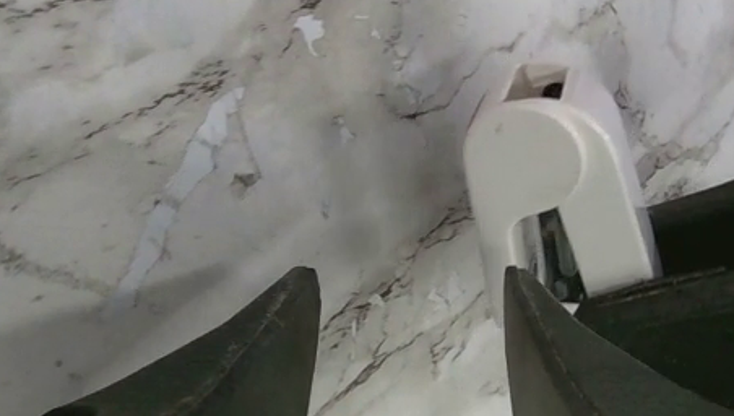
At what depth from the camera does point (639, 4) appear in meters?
0.253

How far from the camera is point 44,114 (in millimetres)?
130

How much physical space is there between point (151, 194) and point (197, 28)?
0.113 ft

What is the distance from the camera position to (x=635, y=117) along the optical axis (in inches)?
10.69

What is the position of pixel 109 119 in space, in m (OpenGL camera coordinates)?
(-0.048, 0.017, -0.137)

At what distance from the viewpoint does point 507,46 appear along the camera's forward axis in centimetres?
20.9

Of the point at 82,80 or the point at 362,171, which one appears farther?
the point at 362,171

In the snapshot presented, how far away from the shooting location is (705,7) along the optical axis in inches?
11.44

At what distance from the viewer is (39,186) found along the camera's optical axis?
13.2cm

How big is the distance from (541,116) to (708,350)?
0.211 ft

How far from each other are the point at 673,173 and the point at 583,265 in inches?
7.10

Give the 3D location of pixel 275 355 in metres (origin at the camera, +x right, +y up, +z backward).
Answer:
(-0.014, -0.023, -0.111)

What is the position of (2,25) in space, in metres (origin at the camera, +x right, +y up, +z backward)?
(-0.060, 0.030, -0.122)

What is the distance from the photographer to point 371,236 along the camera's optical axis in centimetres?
19.0

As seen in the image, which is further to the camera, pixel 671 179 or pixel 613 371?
pixel 671 179

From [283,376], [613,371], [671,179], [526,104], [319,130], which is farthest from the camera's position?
[671,179]

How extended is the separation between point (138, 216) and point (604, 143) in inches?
3.72

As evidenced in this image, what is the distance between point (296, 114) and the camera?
0.540 feet

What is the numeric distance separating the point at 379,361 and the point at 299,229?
5.4 centimetres

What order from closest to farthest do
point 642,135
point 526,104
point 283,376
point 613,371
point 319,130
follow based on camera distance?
point 613,371 → point 283,376 → point 526,104 → point 319,130 → point 642,135

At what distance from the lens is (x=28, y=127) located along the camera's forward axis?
0.128 m

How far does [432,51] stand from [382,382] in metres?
0.096

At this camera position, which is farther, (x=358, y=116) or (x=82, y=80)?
(x=358, y=116)
